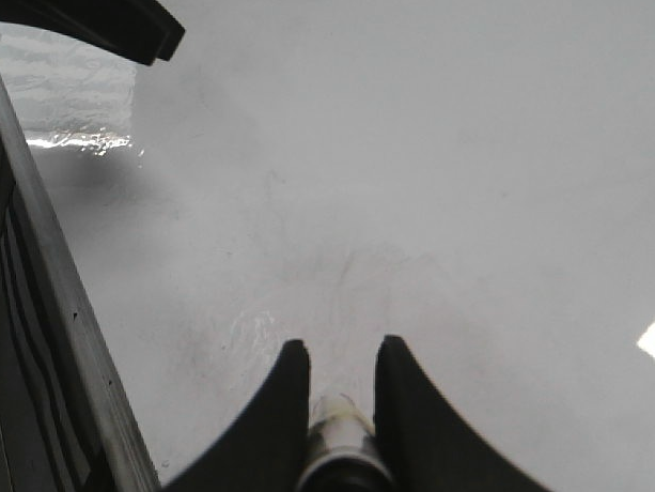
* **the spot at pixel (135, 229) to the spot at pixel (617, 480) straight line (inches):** 13.0
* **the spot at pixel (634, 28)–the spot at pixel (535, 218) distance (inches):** 6.4
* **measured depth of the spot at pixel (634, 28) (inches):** 13.5
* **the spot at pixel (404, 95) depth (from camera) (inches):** 14.8
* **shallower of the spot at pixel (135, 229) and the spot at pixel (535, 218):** spot at pixel (535, 218)
